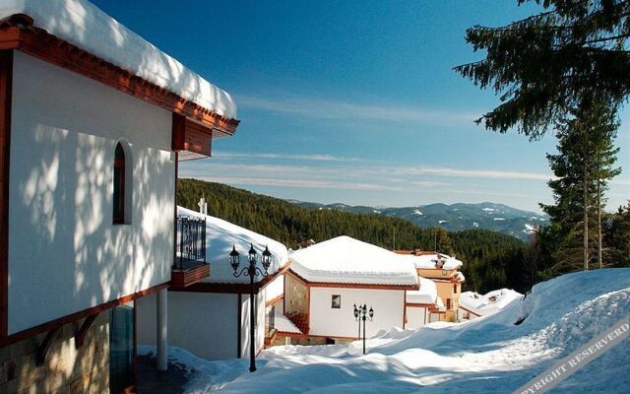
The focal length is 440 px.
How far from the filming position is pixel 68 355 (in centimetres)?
616

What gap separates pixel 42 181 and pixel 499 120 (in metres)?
7.46

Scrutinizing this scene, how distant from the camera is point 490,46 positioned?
7828 millimetres

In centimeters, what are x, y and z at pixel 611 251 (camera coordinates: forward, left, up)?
(2911, -1977, -364)

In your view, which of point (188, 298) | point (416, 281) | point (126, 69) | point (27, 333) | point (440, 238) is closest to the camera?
point (27, 333)

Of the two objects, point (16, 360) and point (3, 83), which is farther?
point (16, 360)

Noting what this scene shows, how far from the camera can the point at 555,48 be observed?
7043 millimetres

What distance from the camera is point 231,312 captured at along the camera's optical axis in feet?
38.1

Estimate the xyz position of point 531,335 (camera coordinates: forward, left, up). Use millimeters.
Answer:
(9898, -4895, -3134)

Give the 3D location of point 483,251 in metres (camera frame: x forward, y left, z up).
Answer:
(70.12, -27.10, -8.77)

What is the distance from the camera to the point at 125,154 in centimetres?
628

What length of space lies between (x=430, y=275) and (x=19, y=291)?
38.8m

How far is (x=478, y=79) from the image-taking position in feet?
26.9

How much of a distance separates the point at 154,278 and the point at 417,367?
16.6 ft

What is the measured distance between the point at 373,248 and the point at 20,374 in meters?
20.7

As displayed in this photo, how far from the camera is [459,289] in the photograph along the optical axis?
145 ft

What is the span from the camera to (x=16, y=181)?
164 inches

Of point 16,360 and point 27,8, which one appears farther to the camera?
point 16,360

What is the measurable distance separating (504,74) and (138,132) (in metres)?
6.21

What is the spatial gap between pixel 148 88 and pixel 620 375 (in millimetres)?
7244

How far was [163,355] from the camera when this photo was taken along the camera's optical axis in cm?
977

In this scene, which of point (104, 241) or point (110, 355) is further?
point (110, 355)

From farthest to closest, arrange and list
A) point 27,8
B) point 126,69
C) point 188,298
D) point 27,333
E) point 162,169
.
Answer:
point 188,298 > point 162,169 > point 126,69 > point 27,333 > point 27,8
